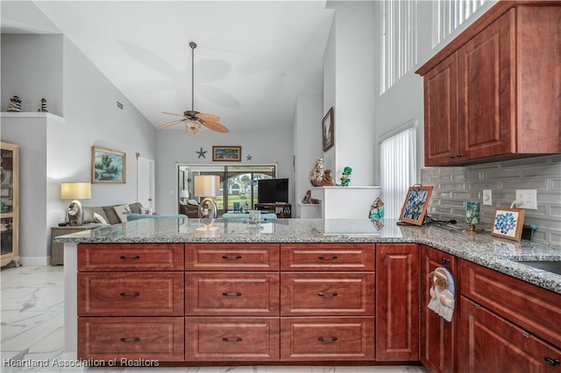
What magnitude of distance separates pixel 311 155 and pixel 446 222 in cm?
457

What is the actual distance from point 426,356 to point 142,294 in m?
1.76

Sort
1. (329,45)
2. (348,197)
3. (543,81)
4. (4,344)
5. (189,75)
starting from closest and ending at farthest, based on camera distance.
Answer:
(543,81) → (4,344) → (348,197) → (329,45) → (189,75)

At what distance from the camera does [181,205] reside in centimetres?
895

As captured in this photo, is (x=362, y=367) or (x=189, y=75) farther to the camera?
(x=189, y=75)

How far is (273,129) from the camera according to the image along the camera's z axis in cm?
888

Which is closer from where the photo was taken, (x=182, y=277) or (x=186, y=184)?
(x=182, y=277)

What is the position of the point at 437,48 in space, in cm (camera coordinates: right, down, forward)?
(133, -117, 258)

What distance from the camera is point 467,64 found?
1.72m

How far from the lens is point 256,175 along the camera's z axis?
29.9ft

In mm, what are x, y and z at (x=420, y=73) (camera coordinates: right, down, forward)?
(1023, -824, 2227)

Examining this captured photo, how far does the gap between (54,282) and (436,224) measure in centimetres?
444

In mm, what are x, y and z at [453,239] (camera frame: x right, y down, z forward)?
(999, 306, 1757)

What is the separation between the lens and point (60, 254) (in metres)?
4.63

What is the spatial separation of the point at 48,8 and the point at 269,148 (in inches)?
220

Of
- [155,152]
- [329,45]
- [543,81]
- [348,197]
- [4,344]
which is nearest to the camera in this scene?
[543,81]

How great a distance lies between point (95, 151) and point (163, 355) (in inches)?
202

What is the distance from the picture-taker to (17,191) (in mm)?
4527

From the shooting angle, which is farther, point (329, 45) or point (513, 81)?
point (329, 45)

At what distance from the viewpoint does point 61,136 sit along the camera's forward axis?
4.95m

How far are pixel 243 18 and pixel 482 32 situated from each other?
382 cm

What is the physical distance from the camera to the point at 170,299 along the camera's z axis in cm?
189

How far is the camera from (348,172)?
157 inches
